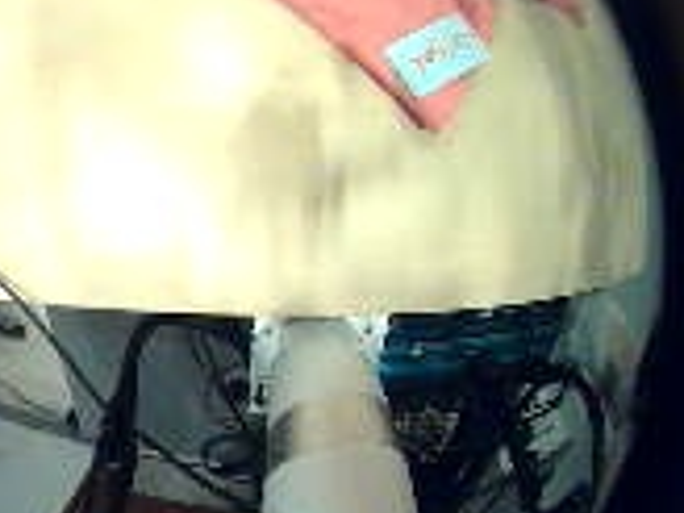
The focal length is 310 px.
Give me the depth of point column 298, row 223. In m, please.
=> 0.25 m
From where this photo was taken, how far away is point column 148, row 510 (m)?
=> 1.02 m
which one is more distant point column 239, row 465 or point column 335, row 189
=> point column 239, row 465
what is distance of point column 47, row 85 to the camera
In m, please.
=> 0.15 m
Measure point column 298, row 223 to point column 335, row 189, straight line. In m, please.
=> 0.04 m
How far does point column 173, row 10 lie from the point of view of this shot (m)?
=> 0.18 m
